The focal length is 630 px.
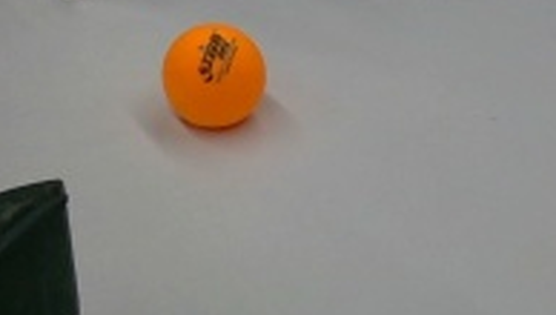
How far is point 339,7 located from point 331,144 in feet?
0.410

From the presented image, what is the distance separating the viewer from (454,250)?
0.686 feet

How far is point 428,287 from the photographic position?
0.644 feet

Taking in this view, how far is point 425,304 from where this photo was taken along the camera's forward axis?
19.1cm

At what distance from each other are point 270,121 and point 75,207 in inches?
3.33

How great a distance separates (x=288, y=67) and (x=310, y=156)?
0.065 m

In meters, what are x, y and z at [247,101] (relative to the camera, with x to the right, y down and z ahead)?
(-0.011, -0.021, 0.238)

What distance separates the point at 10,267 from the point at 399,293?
0.144 metres

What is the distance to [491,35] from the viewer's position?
1.097ft

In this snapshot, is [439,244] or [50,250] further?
[439,244]

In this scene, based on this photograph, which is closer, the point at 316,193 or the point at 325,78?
the point at 316,193

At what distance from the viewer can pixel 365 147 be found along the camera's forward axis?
251 millimetres

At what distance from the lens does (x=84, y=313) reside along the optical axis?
0.600ft

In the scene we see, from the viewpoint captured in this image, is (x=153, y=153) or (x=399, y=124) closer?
(x=153, y=153)

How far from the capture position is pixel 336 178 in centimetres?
23.4

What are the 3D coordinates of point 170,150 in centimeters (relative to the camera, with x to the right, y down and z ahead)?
(-4.0, -0.3, 24.1)

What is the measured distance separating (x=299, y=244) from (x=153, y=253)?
4.7cm

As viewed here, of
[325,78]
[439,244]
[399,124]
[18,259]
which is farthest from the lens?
[325,78]

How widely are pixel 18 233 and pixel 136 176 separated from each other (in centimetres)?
15.6

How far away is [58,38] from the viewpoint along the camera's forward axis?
298 mm

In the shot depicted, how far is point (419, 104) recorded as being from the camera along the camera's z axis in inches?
10.89

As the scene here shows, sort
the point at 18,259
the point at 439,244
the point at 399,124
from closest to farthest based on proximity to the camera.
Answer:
the point at 18,259
the point at 439,244
the point at 399,124

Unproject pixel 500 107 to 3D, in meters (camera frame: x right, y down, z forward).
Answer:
(0.102, -0.023, 0.280)
